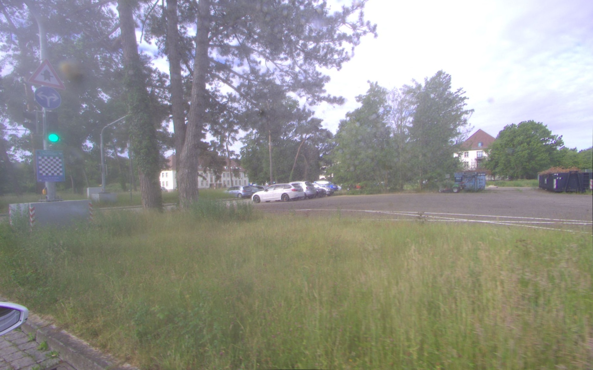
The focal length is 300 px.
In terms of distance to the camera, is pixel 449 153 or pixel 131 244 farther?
pixel 449 153

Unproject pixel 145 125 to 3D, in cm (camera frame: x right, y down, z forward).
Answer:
(-556, -231, 1116)

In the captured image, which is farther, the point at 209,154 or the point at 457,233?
the point at 209,154

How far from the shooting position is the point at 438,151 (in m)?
29.1

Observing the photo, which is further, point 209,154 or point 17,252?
point 209,154

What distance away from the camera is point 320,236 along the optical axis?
6.12 metres

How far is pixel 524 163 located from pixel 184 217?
71854 millimetres

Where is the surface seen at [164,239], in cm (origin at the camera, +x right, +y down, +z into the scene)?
(-302, 106, 689)

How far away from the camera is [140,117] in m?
11.1

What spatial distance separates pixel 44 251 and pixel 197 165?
6.87 metres

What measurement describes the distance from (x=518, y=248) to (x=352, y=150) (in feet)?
82.2

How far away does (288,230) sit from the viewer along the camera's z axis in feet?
23.0

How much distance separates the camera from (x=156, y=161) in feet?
37.7

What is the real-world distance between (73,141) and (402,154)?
116 feet

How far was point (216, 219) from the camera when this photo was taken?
8.64 meters

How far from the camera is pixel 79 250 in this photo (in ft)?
17.9

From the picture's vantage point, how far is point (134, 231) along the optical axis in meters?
7.44

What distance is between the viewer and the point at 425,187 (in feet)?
102

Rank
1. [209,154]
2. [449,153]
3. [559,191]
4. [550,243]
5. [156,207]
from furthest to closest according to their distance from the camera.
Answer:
[209,154] → [449,153] → [559,191] → [156,207] → [550,243]

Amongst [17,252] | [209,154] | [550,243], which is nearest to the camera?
[550,243]

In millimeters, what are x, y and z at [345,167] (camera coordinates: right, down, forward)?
(4618, -2121, 28965)

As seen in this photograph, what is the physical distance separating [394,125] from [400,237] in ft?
76.3

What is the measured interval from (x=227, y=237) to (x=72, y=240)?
2.93 meters
